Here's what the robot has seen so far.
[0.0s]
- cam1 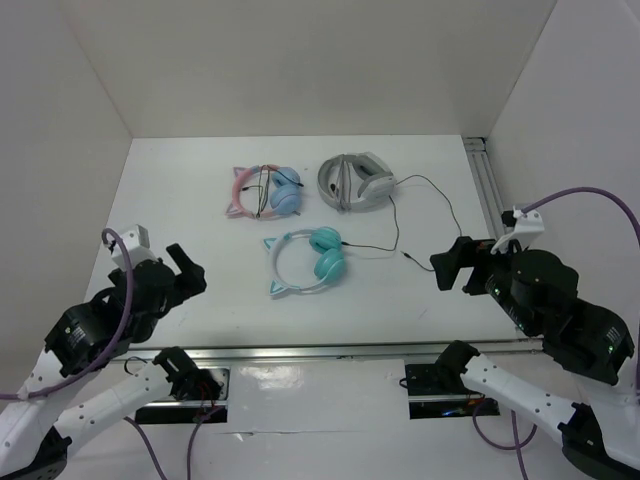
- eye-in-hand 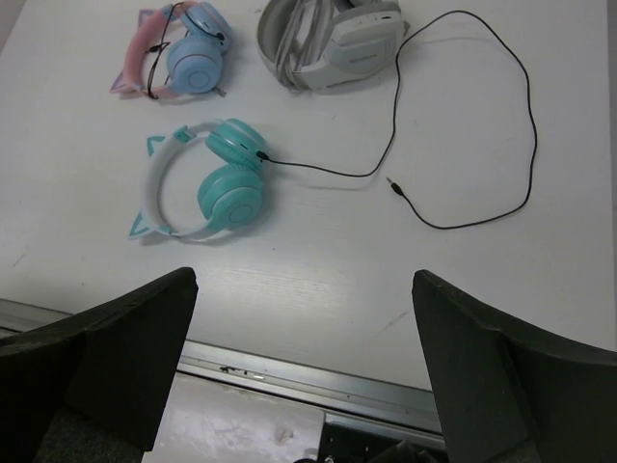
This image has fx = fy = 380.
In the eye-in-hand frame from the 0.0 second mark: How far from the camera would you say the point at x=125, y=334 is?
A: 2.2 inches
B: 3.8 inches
B
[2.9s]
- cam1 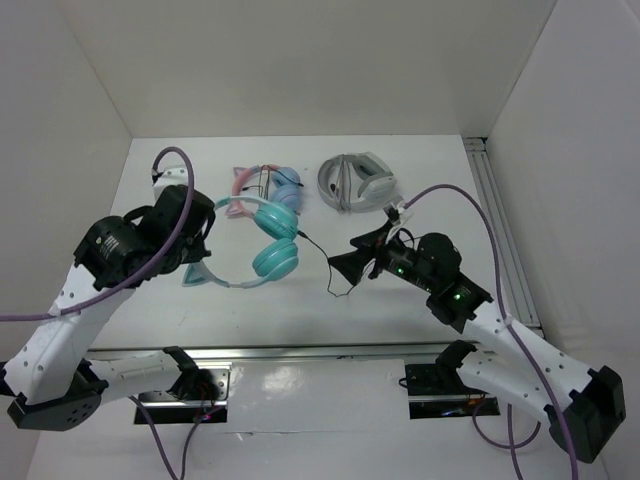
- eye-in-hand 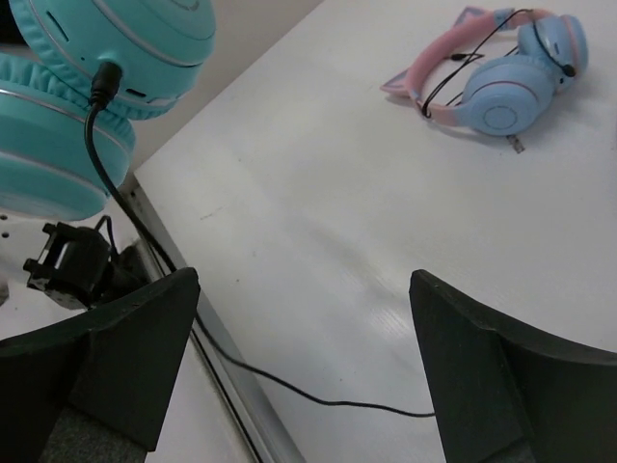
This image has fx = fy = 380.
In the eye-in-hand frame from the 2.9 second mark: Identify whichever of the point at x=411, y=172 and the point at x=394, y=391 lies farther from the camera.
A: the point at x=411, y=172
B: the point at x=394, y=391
A
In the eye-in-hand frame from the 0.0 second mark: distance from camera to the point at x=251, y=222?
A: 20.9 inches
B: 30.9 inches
A
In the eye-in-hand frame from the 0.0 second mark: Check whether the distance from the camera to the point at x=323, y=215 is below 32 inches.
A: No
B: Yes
B
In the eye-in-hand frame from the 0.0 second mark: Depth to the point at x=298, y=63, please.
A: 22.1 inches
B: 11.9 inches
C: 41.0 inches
A
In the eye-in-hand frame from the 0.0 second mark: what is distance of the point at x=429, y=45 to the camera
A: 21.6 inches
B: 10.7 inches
A
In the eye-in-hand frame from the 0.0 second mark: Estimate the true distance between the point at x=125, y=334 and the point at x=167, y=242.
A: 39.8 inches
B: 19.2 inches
B
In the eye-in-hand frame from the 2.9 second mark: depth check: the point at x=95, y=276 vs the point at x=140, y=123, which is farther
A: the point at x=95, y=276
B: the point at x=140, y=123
B
